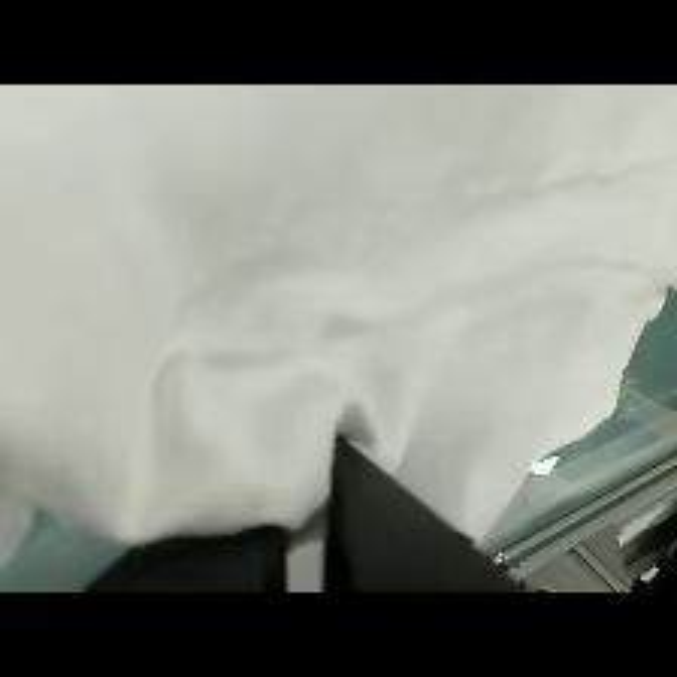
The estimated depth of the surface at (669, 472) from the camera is 39.6 cm.
